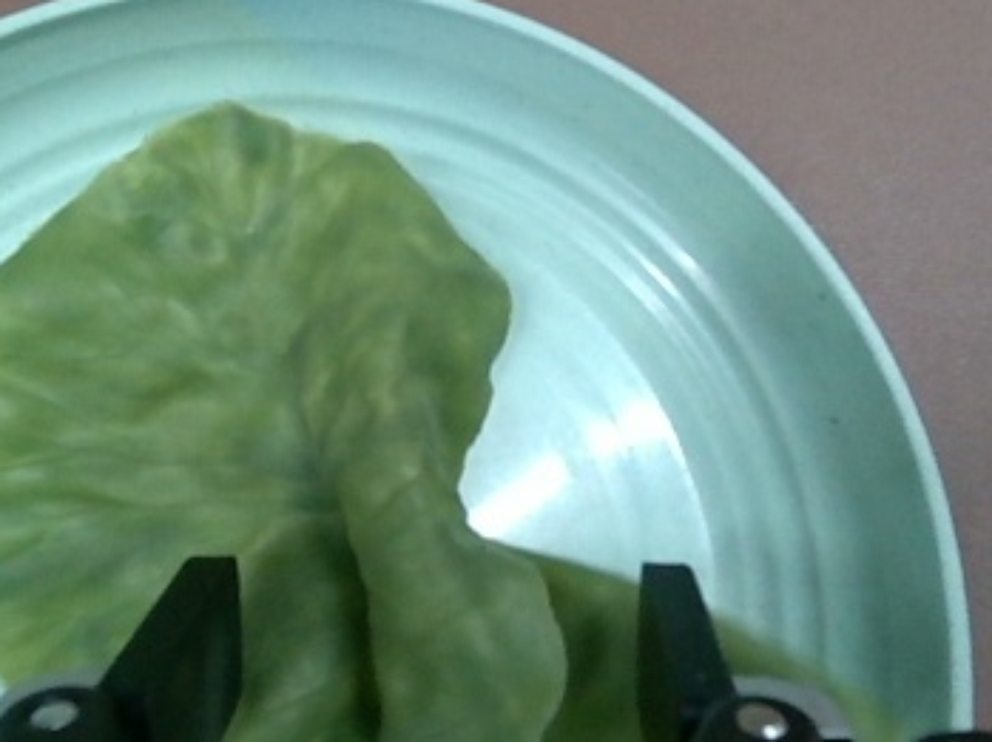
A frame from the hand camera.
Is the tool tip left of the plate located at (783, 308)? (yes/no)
yes
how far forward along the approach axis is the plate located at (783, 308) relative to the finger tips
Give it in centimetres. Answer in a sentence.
It's 1.0 centimetres.
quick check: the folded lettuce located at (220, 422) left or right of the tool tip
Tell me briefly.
Easy: left.
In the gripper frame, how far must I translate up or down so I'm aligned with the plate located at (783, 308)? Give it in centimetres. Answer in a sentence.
Shift 5.0 centimetres up.
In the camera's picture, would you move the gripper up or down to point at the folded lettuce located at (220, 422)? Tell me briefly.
Up, toward the folded lettuce located at (220, 422).
